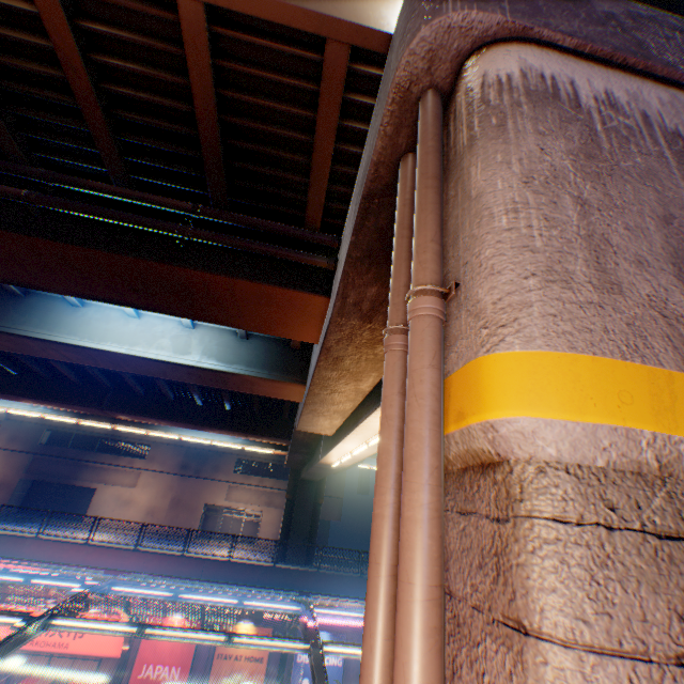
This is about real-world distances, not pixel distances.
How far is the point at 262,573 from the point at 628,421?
22.0 m

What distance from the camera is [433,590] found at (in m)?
1.45

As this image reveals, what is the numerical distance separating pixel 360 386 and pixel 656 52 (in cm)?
664

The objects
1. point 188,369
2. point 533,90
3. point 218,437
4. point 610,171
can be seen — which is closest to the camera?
point 610,171

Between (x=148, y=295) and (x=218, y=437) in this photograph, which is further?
(x=218, y=437)

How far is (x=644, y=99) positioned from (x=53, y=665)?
26.6 meters

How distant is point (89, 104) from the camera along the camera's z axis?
507 centimetres

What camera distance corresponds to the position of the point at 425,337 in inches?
78.0

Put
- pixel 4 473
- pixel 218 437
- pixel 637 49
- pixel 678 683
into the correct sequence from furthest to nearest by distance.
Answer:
pixel 4 473
pixel 218 437
pixel 637 49
pixel 678 683

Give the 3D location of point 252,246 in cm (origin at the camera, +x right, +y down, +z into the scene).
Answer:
(-161, -172, 616)

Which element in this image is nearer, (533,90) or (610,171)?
(610,171)

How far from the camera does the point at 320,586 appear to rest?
18969 mm

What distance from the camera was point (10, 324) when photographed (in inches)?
409

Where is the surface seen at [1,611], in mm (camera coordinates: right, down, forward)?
(-8756, 6941, 8797)

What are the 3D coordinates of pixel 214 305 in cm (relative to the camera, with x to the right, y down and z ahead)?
(-269, -78, 720)

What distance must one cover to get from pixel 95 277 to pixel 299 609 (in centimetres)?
1325

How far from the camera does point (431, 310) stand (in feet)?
6.70

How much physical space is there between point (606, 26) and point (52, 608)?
15333mm

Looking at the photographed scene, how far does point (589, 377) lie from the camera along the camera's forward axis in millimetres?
1525

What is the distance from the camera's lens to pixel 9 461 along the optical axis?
35.9 m

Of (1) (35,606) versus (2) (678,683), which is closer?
(2) (678,683)

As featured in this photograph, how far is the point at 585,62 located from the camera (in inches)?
112

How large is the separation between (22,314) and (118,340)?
9.63ft
